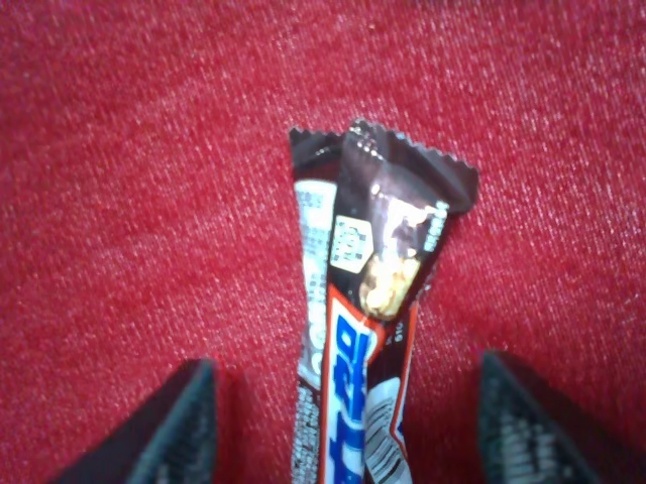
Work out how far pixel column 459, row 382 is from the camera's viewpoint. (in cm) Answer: Roughly 14.2 centimeters
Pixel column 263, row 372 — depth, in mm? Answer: Roughly 107 millimeters
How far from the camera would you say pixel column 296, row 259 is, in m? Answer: Roughly 0.143 meters
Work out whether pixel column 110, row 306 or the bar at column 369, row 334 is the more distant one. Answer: Pixel column 110, row 306
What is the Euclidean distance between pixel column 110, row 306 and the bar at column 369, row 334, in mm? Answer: Roughly 73 millimeters
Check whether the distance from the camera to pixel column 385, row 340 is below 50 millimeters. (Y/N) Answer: N
